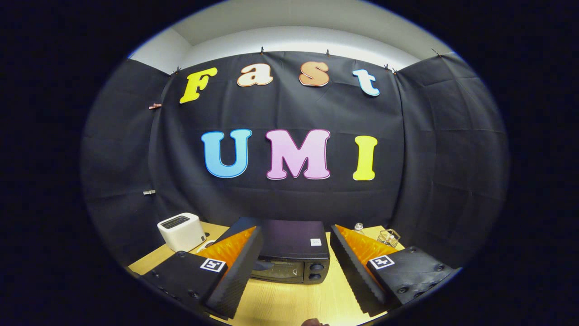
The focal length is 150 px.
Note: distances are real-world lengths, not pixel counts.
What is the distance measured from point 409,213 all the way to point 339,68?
129.6 centimetres

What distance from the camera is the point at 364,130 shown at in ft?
2.71

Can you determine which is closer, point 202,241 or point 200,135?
point 202,241

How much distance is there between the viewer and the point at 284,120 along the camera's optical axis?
79.9 centimetres

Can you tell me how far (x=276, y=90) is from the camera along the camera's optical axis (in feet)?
2.57

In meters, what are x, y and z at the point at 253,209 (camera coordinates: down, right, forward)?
(0.273, -0.236, 0.822)

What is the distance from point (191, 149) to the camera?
2.543ft

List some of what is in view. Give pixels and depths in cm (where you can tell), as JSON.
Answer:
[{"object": "white two-slot toaster", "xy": [182, 231], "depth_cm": 40.4}, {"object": "wooden table", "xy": [289, 301]}, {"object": "gold wire basket", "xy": [388, 236]}, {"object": "small glass bottle", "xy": [358, 226]}, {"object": "black toaster oven", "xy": [289, 253]}]

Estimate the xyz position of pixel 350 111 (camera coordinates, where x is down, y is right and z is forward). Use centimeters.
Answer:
(-41.0, 35.1, 81.4)

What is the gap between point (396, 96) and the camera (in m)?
0.81

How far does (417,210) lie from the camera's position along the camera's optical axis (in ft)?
2.40

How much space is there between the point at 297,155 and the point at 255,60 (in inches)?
33.56

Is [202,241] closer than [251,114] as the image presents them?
Yes

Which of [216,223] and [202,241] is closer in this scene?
[202,241]

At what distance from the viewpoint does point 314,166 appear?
2.698 feet

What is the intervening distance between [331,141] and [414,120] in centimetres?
69.6

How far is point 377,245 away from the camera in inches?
3.54

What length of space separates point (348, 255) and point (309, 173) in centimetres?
73.9
